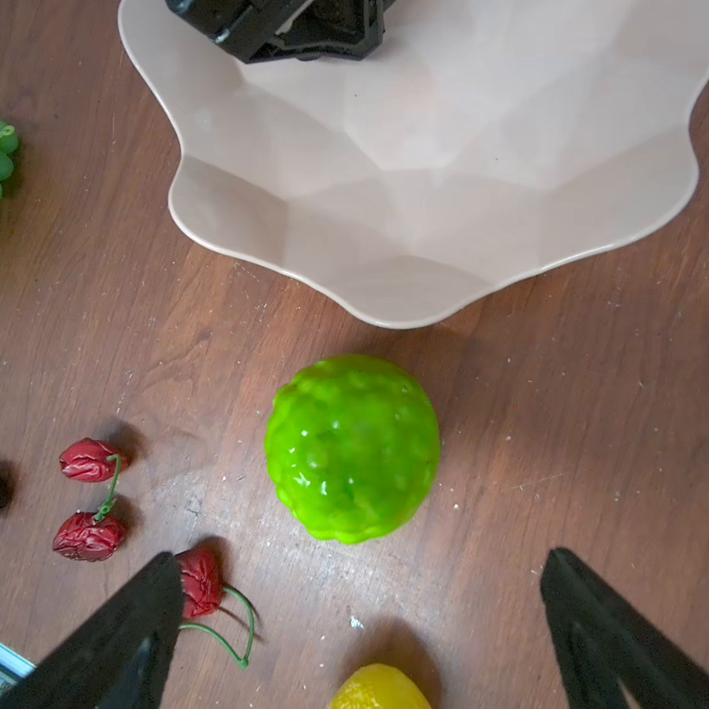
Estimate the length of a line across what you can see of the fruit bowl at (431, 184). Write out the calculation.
Physical size: about 20.2 cm
Edge pixels: (178, 164), (698, 164)
Size in pixels = 698 - 178 = 520 px
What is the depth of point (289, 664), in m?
0.21
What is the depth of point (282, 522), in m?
0.22
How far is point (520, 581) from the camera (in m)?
0.19
